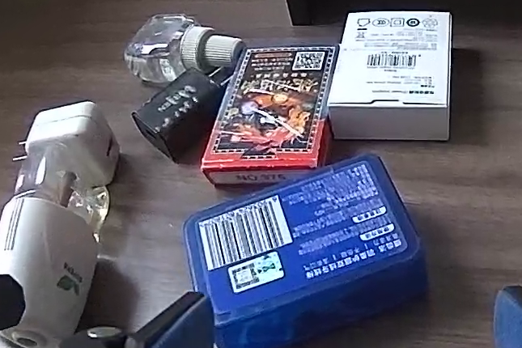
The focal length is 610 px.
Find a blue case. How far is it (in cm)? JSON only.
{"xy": [302, 258], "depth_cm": 22.4}
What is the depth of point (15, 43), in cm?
42.9
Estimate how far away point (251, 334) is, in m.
0.218
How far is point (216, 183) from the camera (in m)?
0.293
